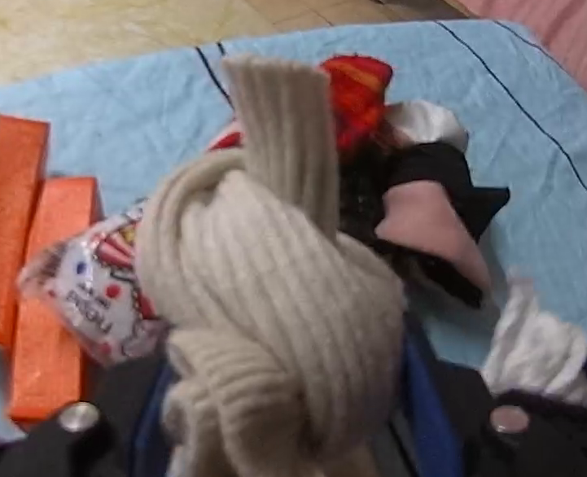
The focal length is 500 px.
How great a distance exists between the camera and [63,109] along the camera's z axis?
223 mm

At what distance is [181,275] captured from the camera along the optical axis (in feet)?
0.33

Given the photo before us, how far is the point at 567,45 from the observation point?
115.2 cm

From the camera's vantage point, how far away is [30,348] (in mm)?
138

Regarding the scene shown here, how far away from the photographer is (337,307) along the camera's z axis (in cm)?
9.6

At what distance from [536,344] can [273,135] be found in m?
0.09

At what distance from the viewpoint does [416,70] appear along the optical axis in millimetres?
278

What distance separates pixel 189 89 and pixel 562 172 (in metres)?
0.21

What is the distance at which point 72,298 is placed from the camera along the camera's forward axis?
13.2 centimetres

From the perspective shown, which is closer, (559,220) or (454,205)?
(454,205)

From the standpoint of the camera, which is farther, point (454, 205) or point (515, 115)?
point (515, 115)

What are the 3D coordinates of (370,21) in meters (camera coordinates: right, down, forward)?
(0.277, -0.769, 1.656)

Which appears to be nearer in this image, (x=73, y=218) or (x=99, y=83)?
(x=73, y=218)

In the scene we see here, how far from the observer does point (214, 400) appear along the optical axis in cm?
8.5

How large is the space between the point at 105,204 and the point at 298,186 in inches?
4.87

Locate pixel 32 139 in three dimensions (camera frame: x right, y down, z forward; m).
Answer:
(-0.101, -0.037, 0.173)

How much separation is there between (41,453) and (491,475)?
7.0 cm

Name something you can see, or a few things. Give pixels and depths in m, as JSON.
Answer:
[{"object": "white-red snack bag", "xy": [91, 286], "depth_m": 0.132}, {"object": "knotted beige knit scarf", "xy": [278, 295], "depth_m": 0.096}]
